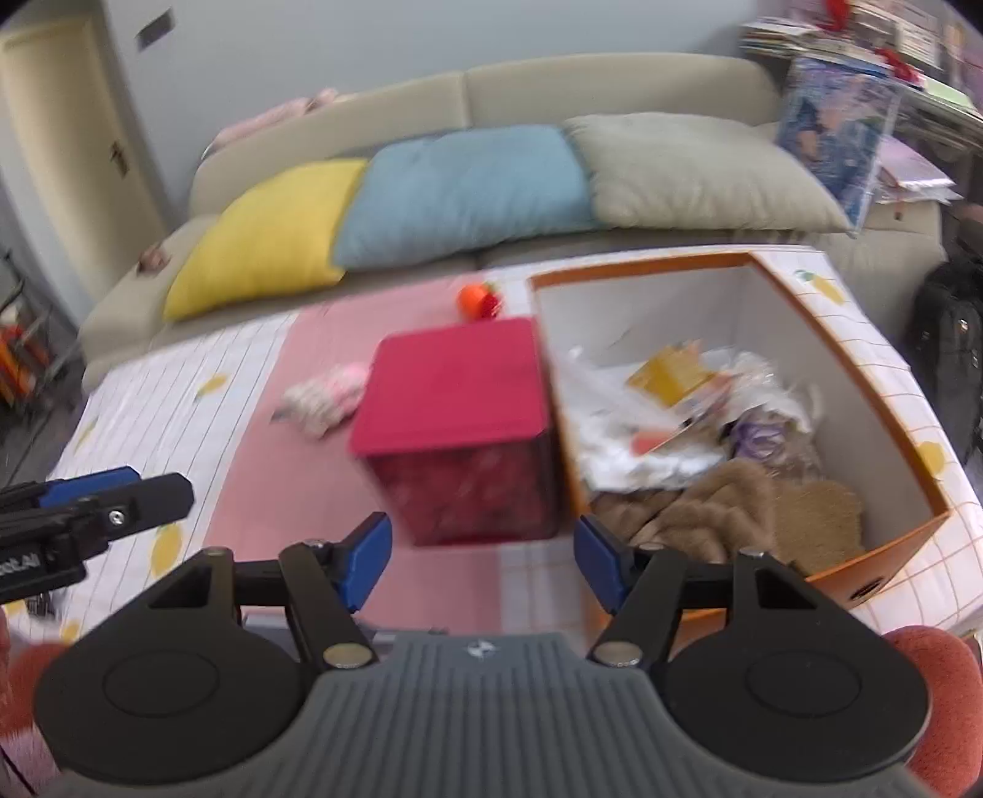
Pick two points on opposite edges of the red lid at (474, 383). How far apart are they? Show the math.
Physical size ≈ 11.6 cm
Endpoints: (364, 398), (541, 375)
Size in the image = √((541 − 364)² + (398 − 375)²) = 178 px
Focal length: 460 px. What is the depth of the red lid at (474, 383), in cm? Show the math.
Depth = focal length × physical size / size in the image = 460 × 11.6 / 178 = 30.0 cm
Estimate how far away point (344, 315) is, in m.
0.617
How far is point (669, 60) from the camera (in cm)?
95.9
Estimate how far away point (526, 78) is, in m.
1.029
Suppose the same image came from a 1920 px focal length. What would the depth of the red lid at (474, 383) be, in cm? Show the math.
Depth = focal length × physical size / size in the image = 1920 × 11.6 / 178 = 125.1 cm
